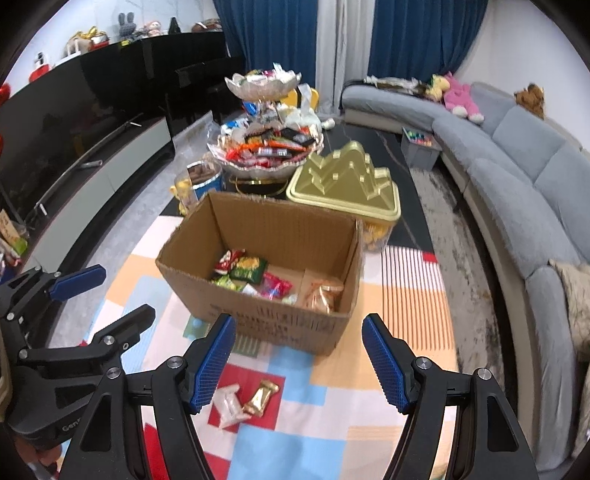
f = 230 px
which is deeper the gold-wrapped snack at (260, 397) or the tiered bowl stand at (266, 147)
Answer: tiered bowl stand
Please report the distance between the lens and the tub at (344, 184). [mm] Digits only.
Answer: 365
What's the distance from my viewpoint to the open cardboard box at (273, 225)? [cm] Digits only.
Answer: 34.1
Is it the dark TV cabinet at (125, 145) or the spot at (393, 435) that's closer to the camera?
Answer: spot at (393, 435)
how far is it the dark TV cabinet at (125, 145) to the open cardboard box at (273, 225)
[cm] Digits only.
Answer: 136.0
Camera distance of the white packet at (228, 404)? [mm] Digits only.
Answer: 233
